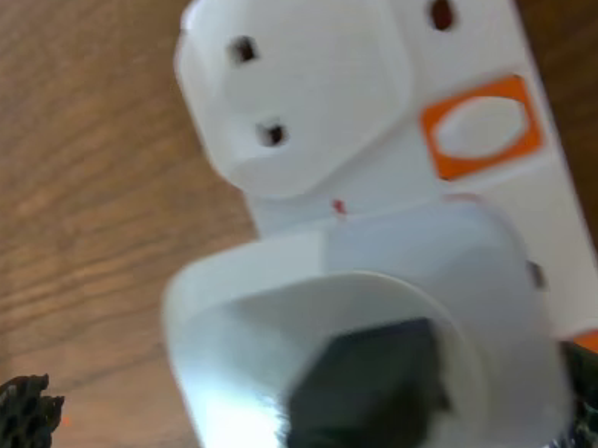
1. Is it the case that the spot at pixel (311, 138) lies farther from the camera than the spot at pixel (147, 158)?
No
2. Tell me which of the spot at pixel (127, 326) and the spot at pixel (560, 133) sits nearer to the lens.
The nearer one is the spot at pixel (560, 133).
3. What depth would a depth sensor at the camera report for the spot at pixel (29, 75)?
Depth: 163 millimetres.
